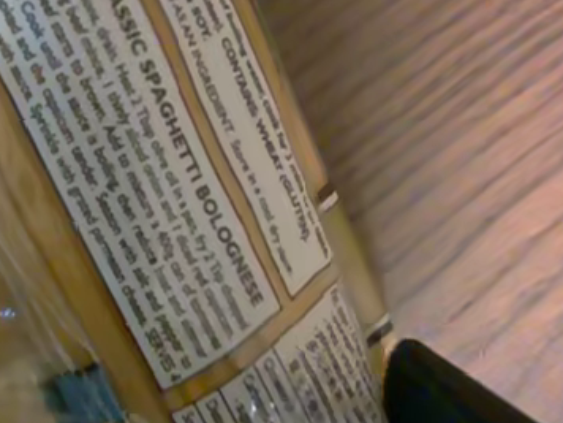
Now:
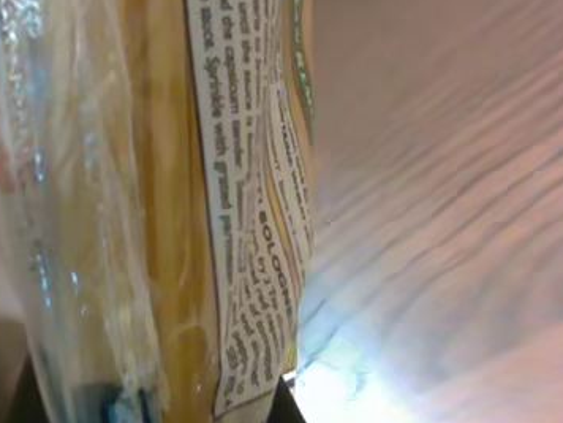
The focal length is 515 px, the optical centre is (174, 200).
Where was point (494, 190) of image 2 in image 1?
[519, 237]
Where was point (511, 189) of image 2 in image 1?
[546, 233]
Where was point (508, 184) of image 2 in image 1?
[541, 226]
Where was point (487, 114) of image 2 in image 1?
[503, 109]
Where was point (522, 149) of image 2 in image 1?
[560, 167]
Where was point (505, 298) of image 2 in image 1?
[543, 414]
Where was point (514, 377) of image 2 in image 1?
out of view
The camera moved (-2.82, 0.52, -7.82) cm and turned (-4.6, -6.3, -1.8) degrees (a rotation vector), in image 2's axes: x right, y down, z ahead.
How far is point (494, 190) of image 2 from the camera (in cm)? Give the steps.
Same point in image 1: (519, 237)
Lens distortion: small
Corrected for the turn = (519, 237) rotated by (4.6, 6.3, 1.8) degrees = (606, 210)
Shift in x = 606 - 494 = 112 px
Pixels from centre = 606 - 174 = 432 px
Depth = (focal length × move right - pixels from centre × move ahead) / shift = (515 × (-2.82) - 432 × (-7.82)) / 112 = (-1452.3 - (-3378.24)) / 112 = 1925.94 / 112 = 17.2 cm
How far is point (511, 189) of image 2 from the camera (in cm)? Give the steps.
Same point in image 1: (546, 233)
Lens distortion: small
Corrected for the turn = (546, 233) rotated by (4.6, 6.3, 1.8) degrees = (638, 206)
Shift in x = 638 - 511 = 127 px
Pixels from centre = 638 - 174 = 464 px
Depth = (focal length × move right - pixels from centre × move ahead) / shift = (515 × (-2.82) - 464 × (-7.82)) / 127 = (-1452.3 - (-3628.48)) / 127 = 2176.18 / 127 = 17.1 cm
